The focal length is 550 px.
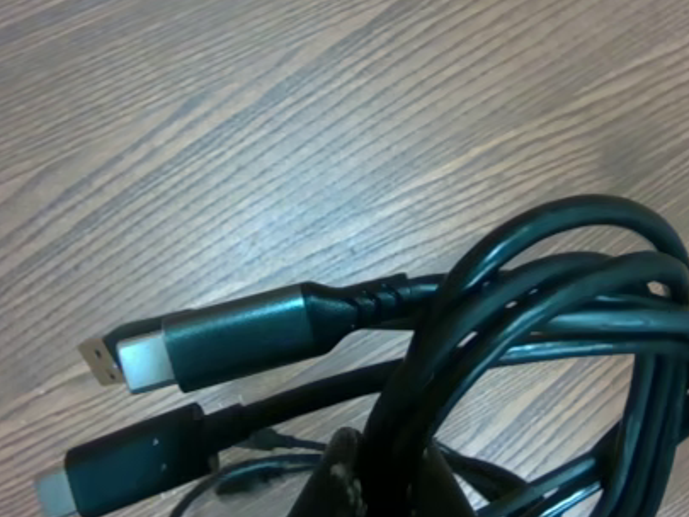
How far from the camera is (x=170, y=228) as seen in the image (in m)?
0.364

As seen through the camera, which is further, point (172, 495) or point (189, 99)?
point (189, 99)

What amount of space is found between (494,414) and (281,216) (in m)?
0.193

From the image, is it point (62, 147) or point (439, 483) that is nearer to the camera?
point (439, 483)

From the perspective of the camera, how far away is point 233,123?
1.228 feet

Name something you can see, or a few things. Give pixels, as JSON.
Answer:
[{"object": "cables", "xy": [582, 313]}]

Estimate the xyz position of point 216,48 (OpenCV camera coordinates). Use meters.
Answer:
(-0.084, -0.140, 0.379)

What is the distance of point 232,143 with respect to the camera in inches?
14.68

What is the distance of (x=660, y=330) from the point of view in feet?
0.312

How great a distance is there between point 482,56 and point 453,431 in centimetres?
26.3

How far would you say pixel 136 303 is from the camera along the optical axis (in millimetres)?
358

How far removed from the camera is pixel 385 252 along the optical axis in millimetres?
371

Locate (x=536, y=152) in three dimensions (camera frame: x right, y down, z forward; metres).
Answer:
(0.138, -0.076, 0.385)

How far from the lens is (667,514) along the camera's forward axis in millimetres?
362

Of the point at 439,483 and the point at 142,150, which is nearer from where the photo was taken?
the point at 439,483

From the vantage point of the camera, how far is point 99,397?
35.1 cm

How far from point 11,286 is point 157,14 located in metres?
0.197

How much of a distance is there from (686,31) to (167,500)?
49.6cm
